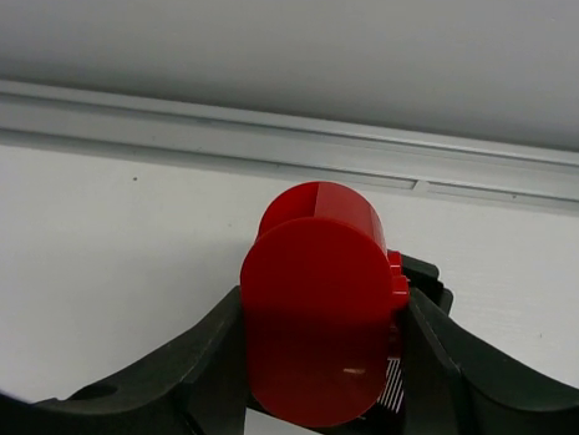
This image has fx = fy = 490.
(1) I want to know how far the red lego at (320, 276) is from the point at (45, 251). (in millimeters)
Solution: 279 mm
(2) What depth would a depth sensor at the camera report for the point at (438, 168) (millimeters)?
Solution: 370 mm
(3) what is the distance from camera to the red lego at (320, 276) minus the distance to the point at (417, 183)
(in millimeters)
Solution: -246 mm
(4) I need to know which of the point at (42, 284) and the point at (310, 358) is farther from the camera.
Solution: The point at (42, 284)
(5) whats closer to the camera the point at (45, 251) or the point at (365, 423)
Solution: The point at (365, 423)
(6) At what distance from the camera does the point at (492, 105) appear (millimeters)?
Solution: 339 mm
